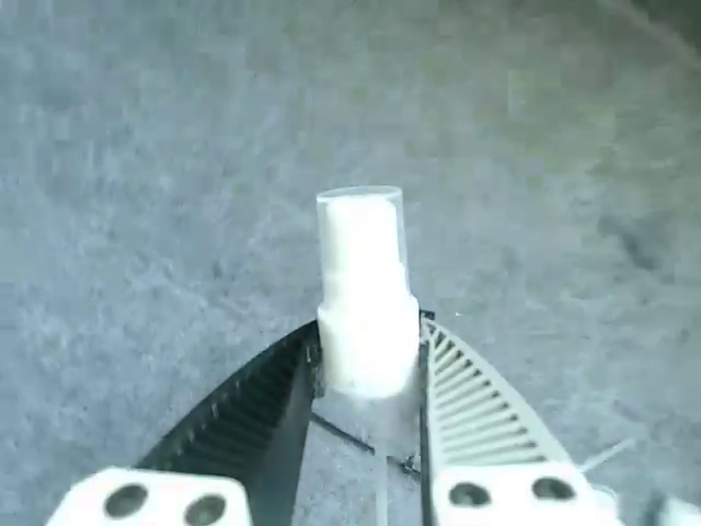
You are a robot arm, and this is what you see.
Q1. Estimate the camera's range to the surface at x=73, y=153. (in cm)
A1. 23.4 centimeters

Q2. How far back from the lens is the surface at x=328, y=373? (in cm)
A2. 12.1 centimeters

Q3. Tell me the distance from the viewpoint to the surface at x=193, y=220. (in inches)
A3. 9.1 inches

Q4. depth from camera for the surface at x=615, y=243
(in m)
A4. 0.222 meters

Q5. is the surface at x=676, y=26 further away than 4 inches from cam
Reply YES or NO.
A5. YES

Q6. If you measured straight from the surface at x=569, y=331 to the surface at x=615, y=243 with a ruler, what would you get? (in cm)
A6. 4.4 centimeters

